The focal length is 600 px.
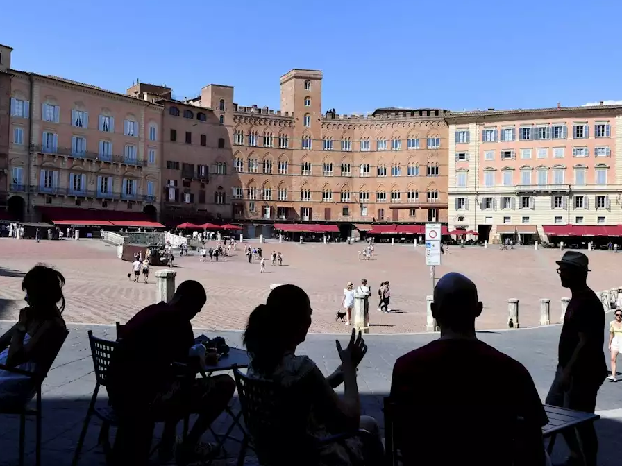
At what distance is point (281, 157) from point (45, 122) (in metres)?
27.0

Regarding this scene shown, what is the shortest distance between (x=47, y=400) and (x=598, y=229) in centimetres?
6579

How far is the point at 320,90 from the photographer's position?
73.0 metres

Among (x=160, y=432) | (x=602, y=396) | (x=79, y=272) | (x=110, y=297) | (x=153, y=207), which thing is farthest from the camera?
(x=153, y=207)

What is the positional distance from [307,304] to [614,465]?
10.6 ft

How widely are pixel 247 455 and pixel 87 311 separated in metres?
11.4

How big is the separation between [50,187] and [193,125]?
723 inches

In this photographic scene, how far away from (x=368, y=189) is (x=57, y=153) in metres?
35.1

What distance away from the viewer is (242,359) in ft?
14.8

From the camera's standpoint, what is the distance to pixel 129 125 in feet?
203

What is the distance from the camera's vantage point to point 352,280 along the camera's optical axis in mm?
33119

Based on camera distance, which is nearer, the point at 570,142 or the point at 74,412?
the point at 74,412

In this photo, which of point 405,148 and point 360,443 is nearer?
point 360,443

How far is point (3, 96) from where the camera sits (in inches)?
2027

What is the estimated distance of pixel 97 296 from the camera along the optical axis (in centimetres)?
1870

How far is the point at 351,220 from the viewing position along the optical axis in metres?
73.3

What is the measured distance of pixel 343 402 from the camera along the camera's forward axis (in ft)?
9.18

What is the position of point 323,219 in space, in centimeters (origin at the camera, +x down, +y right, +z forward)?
(-164, 154, 7297)

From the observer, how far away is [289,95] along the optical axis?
73.1 metres

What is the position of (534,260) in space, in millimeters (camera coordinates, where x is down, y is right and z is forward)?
(2066, 16807, 46114)

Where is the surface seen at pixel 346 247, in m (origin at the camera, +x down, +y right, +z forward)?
(1.26, 3.15, 53.51)

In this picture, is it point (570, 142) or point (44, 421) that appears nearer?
point (44, 421)

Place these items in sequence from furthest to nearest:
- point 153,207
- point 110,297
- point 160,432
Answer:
point 153,207
point 110,297
point 160,432
